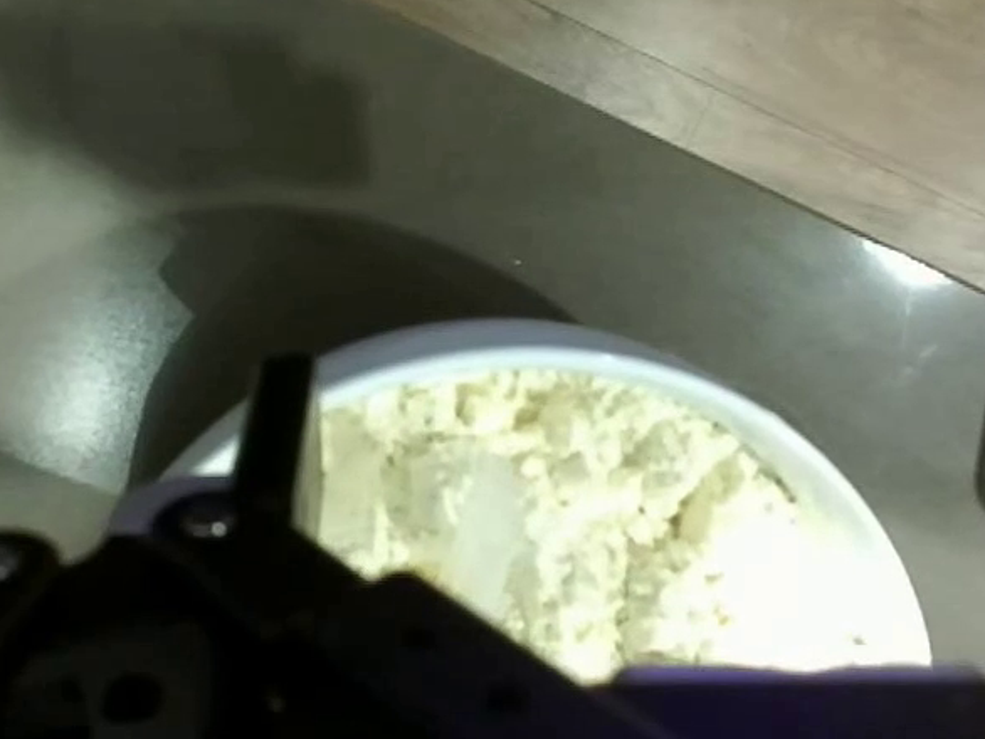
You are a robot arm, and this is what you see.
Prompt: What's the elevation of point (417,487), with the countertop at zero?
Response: 2.6 inches

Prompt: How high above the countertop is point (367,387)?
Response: 2.6 inches

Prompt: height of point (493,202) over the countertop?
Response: 0.0 inches

